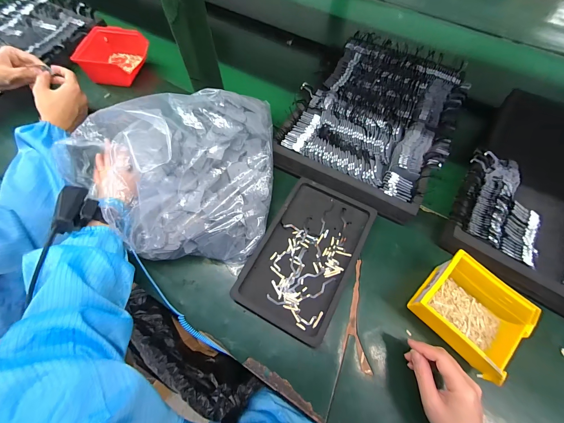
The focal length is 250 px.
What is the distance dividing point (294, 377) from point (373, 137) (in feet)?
1.453

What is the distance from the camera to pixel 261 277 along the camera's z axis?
0.419 metres

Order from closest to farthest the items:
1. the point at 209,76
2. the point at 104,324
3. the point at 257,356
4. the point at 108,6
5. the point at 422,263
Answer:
the point at 104,324, the point at 257,356, the point at 422,263, the point at 209,76, the point at 108,6

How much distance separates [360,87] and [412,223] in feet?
1.072

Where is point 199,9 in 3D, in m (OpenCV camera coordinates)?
(-0.127, -0.313, 0.393)

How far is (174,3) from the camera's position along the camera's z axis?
1.234 feet

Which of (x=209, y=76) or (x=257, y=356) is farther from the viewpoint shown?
(x=209, y=76)

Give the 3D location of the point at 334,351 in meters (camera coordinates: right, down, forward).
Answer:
(0.078, 0.209, 0.380)

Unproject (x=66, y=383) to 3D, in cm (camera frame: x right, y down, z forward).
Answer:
(-19.9, 15.9, 23.5)

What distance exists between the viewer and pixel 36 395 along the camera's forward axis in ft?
0.738

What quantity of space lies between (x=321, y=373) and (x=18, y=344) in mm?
357

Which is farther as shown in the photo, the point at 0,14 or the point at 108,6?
the point at 108,6

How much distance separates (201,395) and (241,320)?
0.213m

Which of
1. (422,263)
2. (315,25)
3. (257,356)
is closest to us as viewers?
(257,356)

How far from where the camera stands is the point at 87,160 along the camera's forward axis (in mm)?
529

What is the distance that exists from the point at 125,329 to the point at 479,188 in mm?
593

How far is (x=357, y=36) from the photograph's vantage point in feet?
2.118

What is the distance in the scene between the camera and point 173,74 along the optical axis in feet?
2.279

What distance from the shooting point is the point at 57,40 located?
2.265 ft

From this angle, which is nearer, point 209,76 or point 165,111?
point 165,111

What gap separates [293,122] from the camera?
20.84 inches

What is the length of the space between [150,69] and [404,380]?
87.7 cm

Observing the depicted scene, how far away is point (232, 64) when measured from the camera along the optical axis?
833 millimetres
